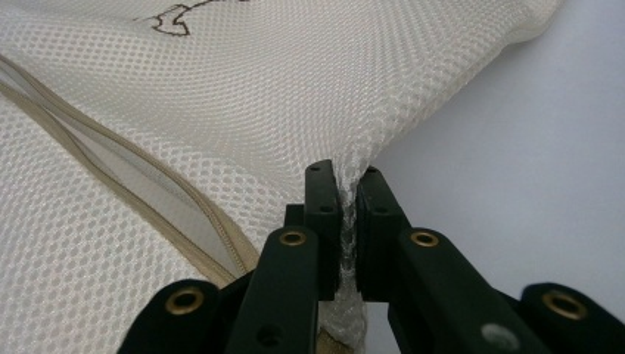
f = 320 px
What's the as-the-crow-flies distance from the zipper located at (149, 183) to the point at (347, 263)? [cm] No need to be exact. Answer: Best guess: 10 cm.
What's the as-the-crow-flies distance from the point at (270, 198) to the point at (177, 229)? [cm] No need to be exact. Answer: Best guess: 4 cm.
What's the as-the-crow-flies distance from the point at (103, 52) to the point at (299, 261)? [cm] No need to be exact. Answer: Best guess: 19 cm.
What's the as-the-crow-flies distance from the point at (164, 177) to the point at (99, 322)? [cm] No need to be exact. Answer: Best guess: 6 cm.
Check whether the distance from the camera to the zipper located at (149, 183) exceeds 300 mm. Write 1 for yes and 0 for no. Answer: 0
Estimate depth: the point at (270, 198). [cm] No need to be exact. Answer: That's 11 cm.
